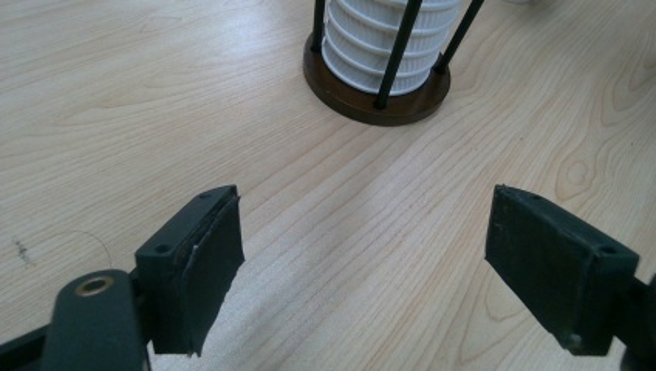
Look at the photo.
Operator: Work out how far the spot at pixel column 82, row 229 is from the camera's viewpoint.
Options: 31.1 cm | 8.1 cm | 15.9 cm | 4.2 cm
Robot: 15.9 cm
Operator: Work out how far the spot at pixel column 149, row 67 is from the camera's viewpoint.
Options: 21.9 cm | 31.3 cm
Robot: 21.9 cm
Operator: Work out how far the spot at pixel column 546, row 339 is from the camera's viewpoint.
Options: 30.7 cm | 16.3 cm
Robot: 16.3 cm
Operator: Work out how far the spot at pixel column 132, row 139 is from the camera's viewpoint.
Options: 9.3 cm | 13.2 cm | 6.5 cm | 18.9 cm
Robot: 18.9 cm
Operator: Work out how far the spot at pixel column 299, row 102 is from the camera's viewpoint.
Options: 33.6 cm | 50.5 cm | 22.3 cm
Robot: 22.3 cm
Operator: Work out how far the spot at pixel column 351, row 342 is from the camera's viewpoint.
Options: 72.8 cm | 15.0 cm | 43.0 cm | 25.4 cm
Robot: 15.0 cm
